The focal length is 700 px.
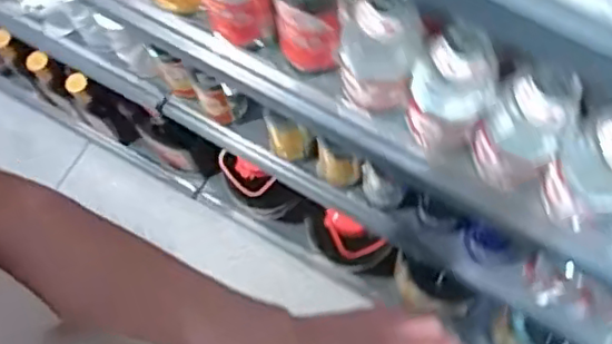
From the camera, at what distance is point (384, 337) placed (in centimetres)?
55.6

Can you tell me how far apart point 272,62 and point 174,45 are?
0.125 m

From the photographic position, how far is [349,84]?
0.668 meters

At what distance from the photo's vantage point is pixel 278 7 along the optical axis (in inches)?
25.00

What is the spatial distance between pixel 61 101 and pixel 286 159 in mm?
569

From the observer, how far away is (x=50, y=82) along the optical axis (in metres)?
1.309

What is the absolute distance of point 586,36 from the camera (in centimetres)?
36.6

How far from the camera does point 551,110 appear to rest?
546mm

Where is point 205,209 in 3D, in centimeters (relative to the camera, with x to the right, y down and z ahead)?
(-20.8, 7.7, 147.0)

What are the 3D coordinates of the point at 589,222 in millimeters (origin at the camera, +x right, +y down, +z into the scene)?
(266, 47, 650)

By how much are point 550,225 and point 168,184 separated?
968 mm

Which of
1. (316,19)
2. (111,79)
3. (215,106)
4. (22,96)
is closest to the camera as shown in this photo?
(316,19)

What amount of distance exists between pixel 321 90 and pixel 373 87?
0.219 feet

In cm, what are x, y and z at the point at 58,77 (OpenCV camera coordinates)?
(-44.6, -17.1, 127.4)

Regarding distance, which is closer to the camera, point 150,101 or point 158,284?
point 158,284

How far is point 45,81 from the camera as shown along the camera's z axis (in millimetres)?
1320

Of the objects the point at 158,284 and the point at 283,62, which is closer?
the point at 158,284

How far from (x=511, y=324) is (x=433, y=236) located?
37.3 centimetres

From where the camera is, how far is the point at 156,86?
3.602 ft

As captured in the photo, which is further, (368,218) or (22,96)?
(22,96)

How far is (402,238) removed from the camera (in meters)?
1.047

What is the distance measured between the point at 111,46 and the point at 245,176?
1.020 ft

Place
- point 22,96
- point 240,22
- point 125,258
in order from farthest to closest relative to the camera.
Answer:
point 22,96
point 240,22
point 125,258
